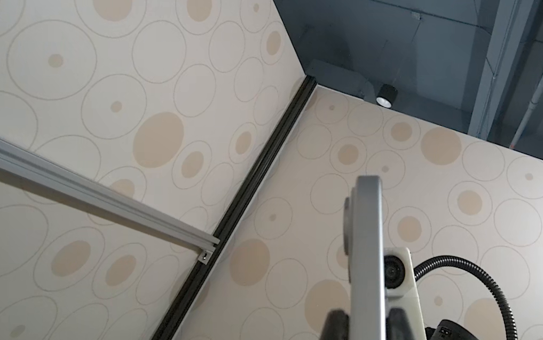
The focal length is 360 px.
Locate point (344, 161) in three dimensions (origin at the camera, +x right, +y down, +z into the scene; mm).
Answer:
(197, -22, 950)

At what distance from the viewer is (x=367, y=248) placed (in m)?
0.090

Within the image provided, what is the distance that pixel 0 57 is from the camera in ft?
1.712

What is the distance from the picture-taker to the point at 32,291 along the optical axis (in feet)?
2.278

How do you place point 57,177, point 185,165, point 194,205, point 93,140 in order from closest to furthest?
point 57,177
point 93,140
point 185,165
point 194,205

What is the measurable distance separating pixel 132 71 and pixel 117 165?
0.508ft

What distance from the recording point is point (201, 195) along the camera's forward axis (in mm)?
896

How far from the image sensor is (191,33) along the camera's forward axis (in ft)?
2.320

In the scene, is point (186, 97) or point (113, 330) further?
point (113, 330)

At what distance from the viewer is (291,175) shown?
3.268ft

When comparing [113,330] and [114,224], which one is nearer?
[114,224]

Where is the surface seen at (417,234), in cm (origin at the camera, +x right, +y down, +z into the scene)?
(34.3, 14.5, 81.0)

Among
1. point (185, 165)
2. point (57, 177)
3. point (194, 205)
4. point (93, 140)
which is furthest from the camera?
point (194, 205)

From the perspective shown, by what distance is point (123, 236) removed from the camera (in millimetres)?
781

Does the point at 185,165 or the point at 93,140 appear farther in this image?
the point at 185,165

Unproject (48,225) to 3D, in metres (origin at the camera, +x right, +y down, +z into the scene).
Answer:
(-0.323, 0.072, 0.664)

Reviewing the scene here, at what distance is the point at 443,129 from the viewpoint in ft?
2.838

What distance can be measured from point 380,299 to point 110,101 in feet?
2.103

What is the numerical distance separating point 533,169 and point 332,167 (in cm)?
50.4

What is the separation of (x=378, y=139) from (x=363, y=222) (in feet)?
2.891

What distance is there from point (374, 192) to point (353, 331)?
0.033 meters

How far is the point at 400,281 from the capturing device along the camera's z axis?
0.826 feet

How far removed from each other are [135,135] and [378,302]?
2.235 feet
